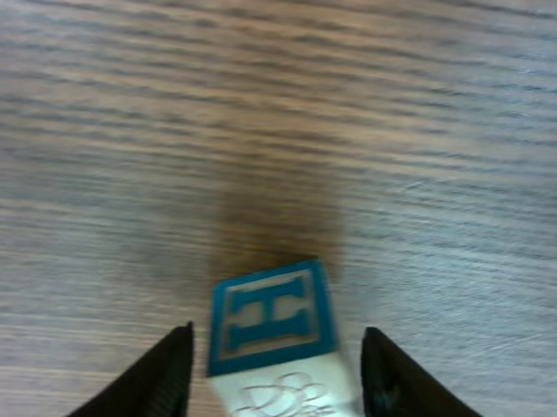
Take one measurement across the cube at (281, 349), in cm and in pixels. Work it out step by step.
Actual size ~ 2.9 cm
Opposite edges: (207, 367), (336, 337)
Size in pixels = sqrt((336 - 207)**2 + (367 - 337)**2) = 132 px
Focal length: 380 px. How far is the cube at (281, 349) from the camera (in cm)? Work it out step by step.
Distance from the camera = focal length * actual size / size in pixels = 380 * 2.9 / 132 = 8.3 cm
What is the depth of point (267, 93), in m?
0.079
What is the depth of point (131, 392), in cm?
6.2
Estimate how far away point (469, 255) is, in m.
0.103
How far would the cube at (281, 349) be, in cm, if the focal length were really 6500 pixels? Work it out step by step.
Distance from the camera = focal length * actual size / size in pixels = 6500 * 2.9 / 132 = 142.8 cm
